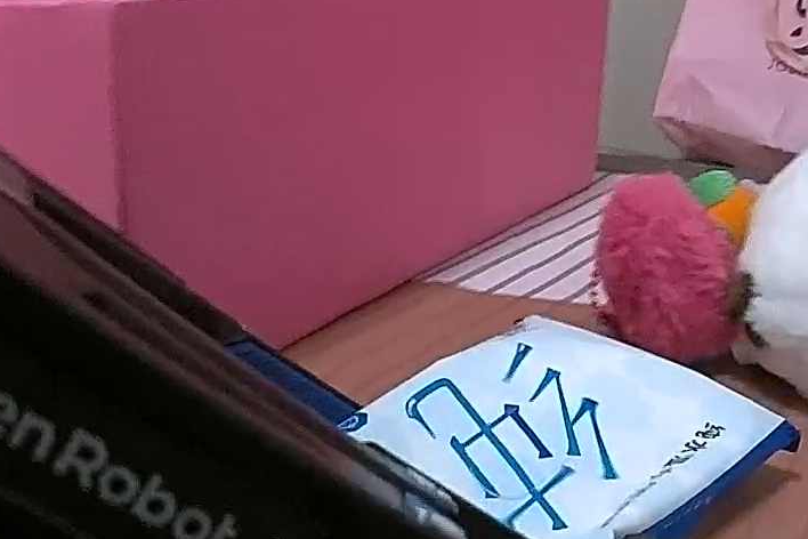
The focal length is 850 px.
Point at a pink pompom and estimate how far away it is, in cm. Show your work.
Pixel: (661, 249)
Edge pixels: (596, 268), (733, 268)
Span in pixels = 733 − 596 = 137 px
True span ≈ 4.2 cm
Depth = focal length × true span / span in pixels = 850 × 4.2 / 137 = 26.1 cm
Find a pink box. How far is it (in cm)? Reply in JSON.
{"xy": [306, 130], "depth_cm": 23.6}
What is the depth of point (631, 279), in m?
0.25
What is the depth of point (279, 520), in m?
0.07
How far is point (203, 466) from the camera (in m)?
0.06
